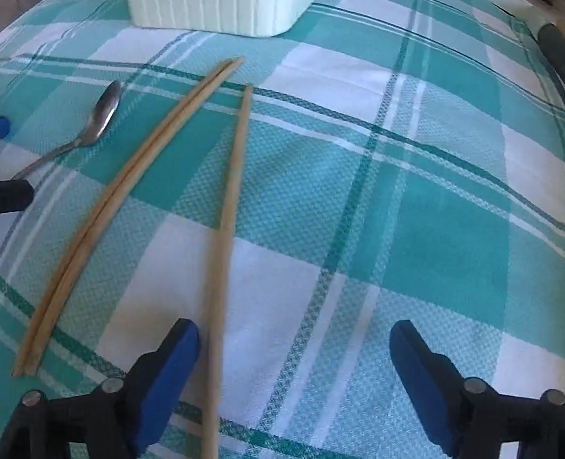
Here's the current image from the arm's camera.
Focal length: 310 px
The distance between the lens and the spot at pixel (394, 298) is 13.0 cm.
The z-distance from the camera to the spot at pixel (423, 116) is 18.4 cm.
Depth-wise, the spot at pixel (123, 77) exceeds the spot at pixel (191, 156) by 3.0 cm.
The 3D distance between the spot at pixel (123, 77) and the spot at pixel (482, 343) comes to 28.2 cm.
